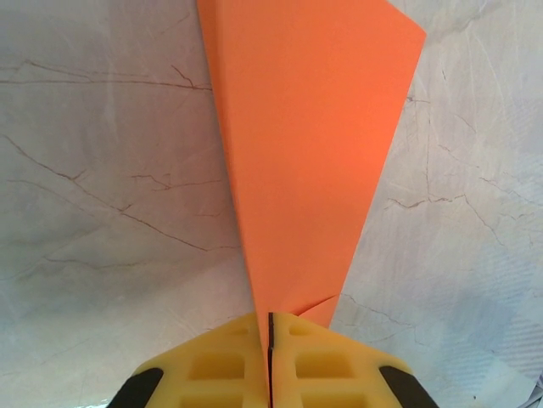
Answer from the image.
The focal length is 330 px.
From where the picture was taken, point (153, 99) is about 8.7 cm away.
The camera sees point (43, 148) at a depth of 7.8 cm.
In this image, the depth of point (401, 138) is roughly 14.6 cm.
Comparing how far point (78, 274) and point (446, 88) are from the camera, the farther is point (446, 88).
Point (215, 36) is at a depth of 9.1 cm.
Point (290, 84) appears at a camera distance of 10.7 cm.
Taking depth into account, point (78, 274) and point (446, 88) are 16.5 cm apart.
Point (290, 84) and point (153, 99) sit about 4.4 cm from each other.
